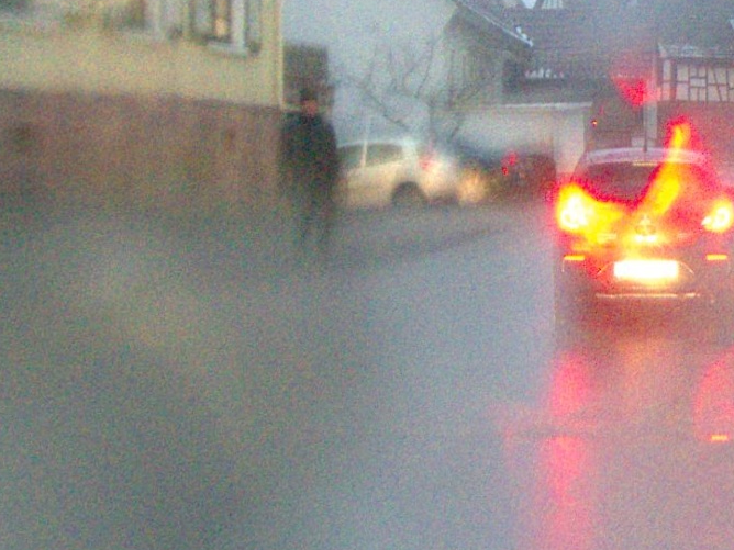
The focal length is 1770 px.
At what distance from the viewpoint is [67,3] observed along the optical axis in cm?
2333

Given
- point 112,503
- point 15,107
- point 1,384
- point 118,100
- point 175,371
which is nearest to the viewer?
point 112,503

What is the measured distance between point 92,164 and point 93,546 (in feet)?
56.0

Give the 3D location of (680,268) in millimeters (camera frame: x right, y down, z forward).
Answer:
(2567, -40, 14503)

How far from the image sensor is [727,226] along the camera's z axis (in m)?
14.6

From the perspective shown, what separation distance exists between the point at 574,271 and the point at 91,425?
5474 millimetres

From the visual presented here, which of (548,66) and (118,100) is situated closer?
(118,100)

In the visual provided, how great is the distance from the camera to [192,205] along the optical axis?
24813mm

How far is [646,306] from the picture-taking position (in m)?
14.5

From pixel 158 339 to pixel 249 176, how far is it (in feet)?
50.1

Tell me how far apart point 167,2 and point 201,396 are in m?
15.8

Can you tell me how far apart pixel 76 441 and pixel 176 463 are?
856mm

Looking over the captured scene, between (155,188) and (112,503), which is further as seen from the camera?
(155,188)

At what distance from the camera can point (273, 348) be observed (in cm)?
1367

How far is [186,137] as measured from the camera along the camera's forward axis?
87.6 ft

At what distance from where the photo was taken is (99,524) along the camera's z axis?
304 inches

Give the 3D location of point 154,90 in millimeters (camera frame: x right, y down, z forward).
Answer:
(-2972, -2512, 25854)

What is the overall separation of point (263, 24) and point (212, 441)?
2022cm

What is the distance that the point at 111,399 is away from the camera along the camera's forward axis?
11.2 meters

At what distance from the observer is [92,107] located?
24060 millimetres

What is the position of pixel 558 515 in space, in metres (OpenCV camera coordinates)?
(0.81, 0.97, 7.55)

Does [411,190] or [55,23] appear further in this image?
[411,190]

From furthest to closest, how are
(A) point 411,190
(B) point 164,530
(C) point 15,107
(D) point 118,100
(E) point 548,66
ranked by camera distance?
(E) point 548,66
(A) point 411,190
(D) point 118,100
(C) point 15,107
(B) point 164,530
